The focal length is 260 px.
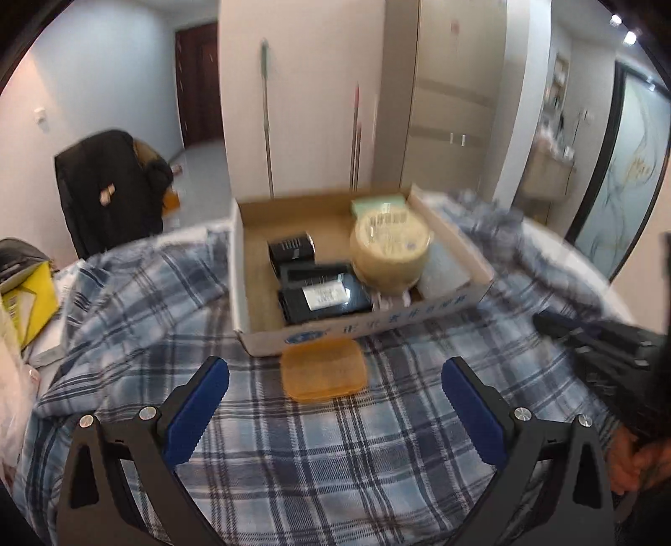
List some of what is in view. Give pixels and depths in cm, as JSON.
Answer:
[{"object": "orange plastic case", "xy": [322, 371], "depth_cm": 17.6}, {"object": "cardboard box", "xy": [269, 340], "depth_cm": 17.7}, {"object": "round cream tub", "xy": [392, 252], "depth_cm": 19.9}]

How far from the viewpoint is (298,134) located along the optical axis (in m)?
1.348

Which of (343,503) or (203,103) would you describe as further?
(203,103)

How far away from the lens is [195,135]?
3.102 metres

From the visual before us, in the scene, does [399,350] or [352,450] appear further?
[399,350]

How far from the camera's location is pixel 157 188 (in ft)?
3.288

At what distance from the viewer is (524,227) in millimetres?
393

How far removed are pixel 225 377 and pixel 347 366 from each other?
10.0 cm

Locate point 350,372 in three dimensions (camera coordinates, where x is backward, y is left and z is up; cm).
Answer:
(-17.6, -1.1, -6.3)

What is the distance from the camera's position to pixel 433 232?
30.3 centimetres

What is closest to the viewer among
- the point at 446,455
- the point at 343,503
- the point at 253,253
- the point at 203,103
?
the point at 343,503

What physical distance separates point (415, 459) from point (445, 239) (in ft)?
0.777

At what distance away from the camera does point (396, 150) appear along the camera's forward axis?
3.907 ft

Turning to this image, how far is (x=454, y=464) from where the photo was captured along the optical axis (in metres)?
0.137

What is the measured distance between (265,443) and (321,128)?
5.215ft

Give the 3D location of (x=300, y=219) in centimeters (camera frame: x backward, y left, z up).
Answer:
(-31.8, 4.3, 8.1)

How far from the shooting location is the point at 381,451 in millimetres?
148

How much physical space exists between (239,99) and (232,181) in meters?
0.542
